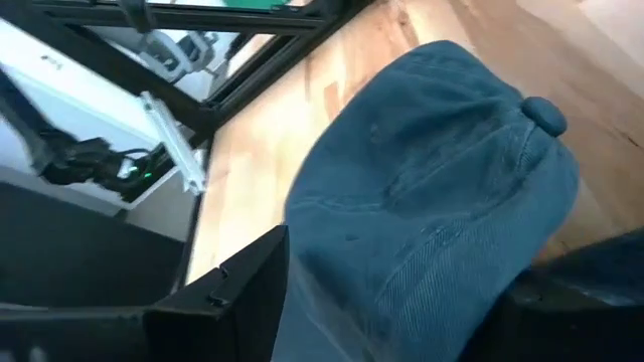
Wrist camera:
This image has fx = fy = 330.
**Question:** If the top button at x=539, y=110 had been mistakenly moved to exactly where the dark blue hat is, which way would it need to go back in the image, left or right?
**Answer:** right

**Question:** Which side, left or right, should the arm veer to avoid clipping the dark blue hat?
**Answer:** left

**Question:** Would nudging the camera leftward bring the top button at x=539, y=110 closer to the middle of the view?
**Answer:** no

